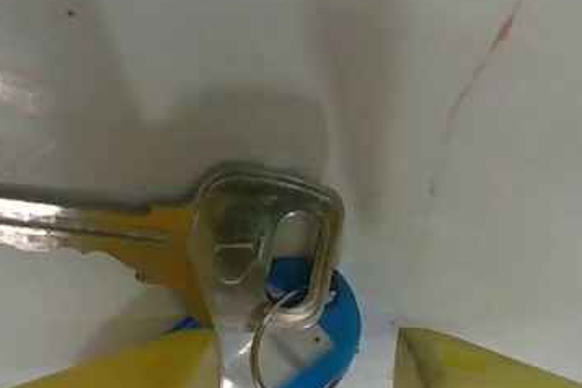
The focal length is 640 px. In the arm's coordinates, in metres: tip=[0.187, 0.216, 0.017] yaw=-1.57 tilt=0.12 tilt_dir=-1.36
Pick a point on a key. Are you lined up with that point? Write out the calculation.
Key: at (207, 245)
Going straight down, the gripper lands at: (307, 350)
Offset right in the image: about -0.014 m
Offset up in the image: about 0.021 m
Image right, in the arm's axes = (cos(yaw), sin(yaw)) = (cos(-1.57), sin(-1.57)) = (0.001, -1.000)
Image up, in the arm's axes = (-sin(yaw), cos(yaw)) = (1.000, 0.001)
Move = offset right * image right + offset up * image up = -0.014 * (0.001, -1.000) + 0.021 * (1.000, 0.001) = (0.021, 0.014) m
Goal = tip + move = (0.187, 0.216) + (0.021, 0.014) = (0.208, 0.230) m
Length of the move = sqrt(0.021^2 + 0.014^2) = 0.025 m
Lined up (within 0.02 m)? 0.025 >= 0.02, so no
